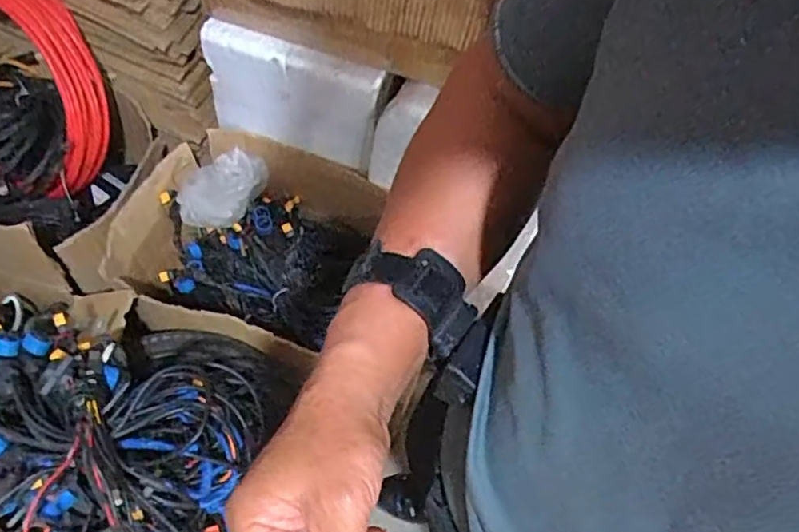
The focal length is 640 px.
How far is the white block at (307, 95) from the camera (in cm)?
100.2
